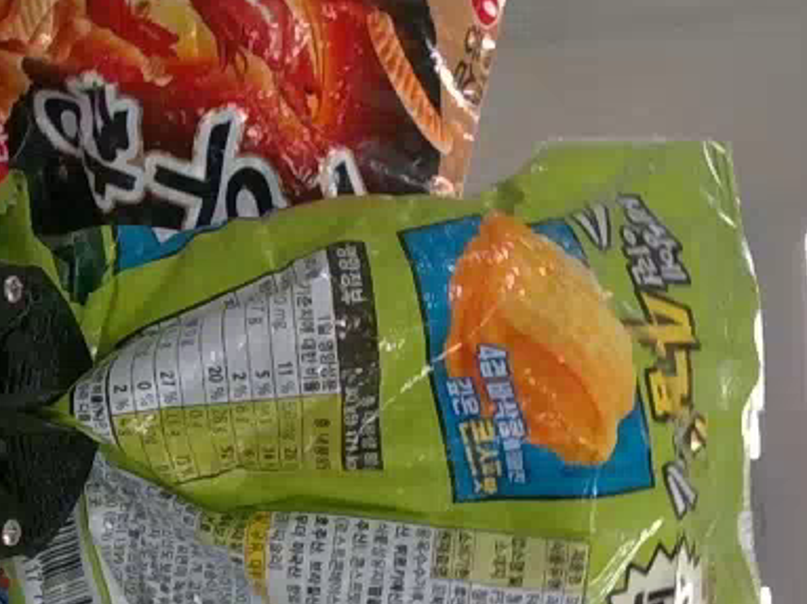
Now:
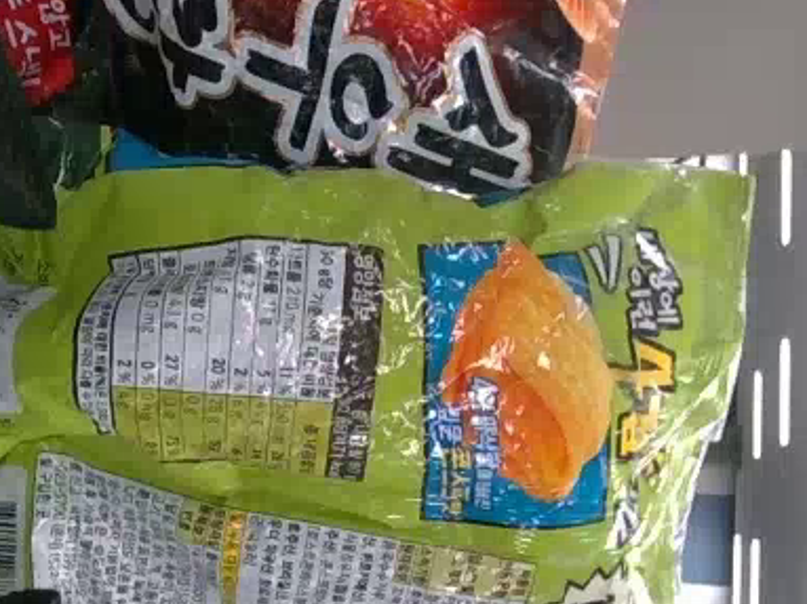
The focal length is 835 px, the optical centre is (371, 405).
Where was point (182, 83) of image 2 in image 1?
[101, 190]
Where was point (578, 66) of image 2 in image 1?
[436, 172]
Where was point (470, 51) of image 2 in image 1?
[341, 164]
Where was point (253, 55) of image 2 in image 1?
[160, 169]
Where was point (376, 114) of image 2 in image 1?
[264, 215]
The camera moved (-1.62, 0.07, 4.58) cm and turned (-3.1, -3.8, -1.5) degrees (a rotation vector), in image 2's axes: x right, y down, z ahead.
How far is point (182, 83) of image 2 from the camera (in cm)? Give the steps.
In image 1: (101, 190)
Lens distortion: small
Without the rotation = (101, 190) rotated by (3.1, 3.8, 1.5) degrees = (164, 139)
Disparity in y = 139 − 83 = 56 px
Pixels from centre = 139 − 405 = -266 px
Depth = (focal length × move down − pixels from centre × move ahead) / disparity = (835 × 0.07 − (-266) × 4.58) / 56 = (58.45 − (-1218.28)) / 56 = 1276.73 / 56 = 22.8 cm
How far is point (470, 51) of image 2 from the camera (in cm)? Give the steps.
In image 1: (341, 164)
Lens distortion: small
Without the rotation = (341, 164) rotated by (3.1, 3.8, 1.5) degrees = (403, 114)
Disparity in x = 403 − 470 = -67 px
Pixels from centre = 403 − 371 = 32 px
Depth = (focal length × move right − pixels from centre × move ahead) / disparity = (835 × (-1.62) − 32 × 4.58) / (-67) = (-1352.7 − 146.56) / (-67) = -1499.26 / (-67) = 22.4 cm
